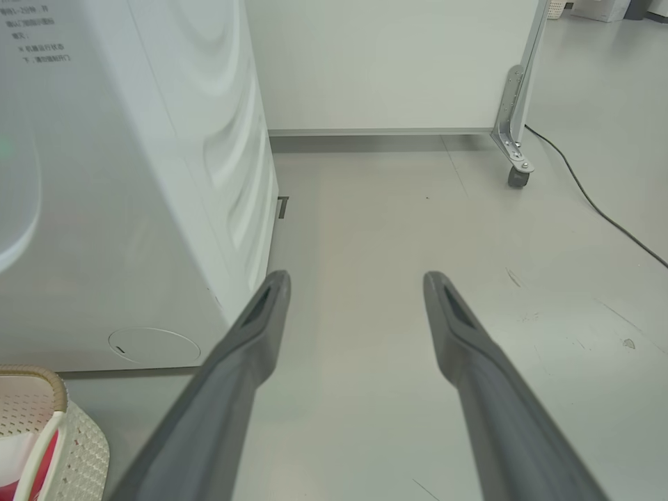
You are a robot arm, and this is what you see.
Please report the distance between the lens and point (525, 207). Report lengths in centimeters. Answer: 76.3 cm
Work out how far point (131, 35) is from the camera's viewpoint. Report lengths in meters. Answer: 0.234 m
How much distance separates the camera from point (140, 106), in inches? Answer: 9.6 in
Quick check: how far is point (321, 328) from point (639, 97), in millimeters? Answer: 1510 mm
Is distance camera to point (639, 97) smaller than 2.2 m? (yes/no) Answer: yes
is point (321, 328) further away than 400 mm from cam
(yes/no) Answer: yes
